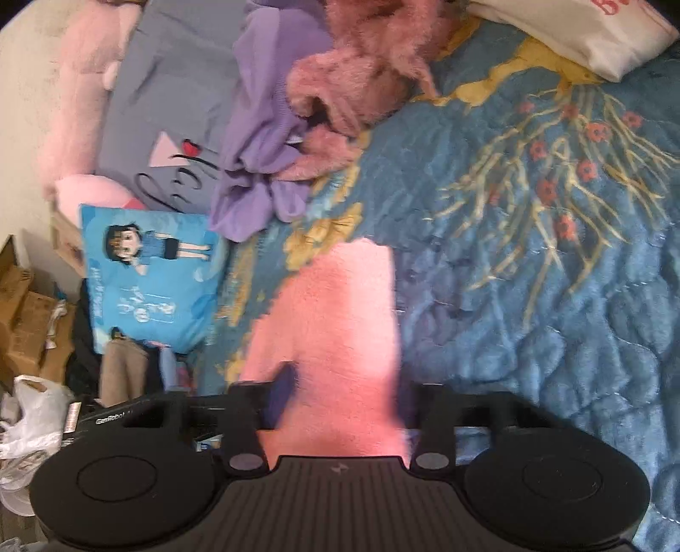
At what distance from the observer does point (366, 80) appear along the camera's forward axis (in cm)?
23.1

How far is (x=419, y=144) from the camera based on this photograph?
205mm

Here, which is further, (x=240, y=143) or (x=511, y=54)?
(x=240, y=143)

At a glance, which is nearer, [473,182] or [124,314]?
[473,182]

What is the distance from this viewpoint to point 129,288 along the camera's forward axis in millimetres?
607

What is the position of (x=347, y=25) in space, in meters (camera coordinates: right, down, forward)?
(0.007, -0.260, 0.220)

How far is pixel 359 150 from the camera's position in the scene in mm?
280

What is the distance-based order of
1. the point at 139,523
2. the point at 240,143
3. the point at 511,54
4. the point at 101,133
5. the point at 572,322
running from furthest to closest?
the point at 101,133, the point at 240,143, the point at 511,54, the point at 572,322, the point at 139,523

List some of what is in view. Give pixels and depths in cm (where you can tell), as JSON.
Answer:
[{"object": "plastic bag", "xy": [34, 416]}, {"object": "blue cartoon cushion", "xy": [153, 276], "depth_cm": 60.8}, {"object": "bed", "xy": [531, 297], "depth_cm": 11.1}]

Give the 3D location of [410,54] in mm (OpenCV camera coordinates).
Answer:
(51, -177, 178)

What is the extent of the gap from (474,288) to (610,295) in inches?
2.56

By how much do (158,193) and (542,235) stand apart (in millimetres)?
796

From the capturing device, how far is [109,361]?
1.789 ft

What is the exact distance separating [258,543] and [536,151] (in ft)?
0.576

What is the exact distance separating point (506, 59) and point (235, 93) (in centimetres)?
50.0

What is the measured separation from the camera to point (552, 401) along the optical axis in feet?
0.301

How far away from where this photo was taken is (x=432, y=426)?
6.9 cm

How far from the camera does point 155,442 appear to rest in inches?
2.16
